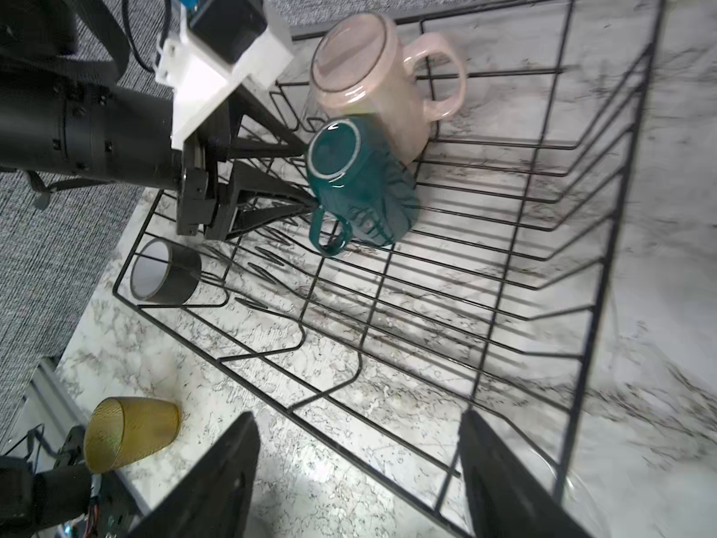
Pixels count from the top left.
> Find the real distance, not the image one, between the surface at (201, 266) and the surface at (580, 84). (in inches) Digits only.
21.3
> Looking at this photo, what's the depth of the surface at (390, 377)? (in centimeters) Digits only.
31.0
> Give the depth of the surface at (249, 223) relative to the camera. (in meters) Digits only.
0.228
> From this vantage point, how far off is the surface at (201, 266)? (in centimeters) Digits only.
48.1
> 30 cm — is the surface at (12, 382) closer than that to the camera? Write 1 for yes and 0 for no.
0
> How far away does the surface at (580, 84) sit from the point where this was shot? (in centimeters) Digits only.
30.6
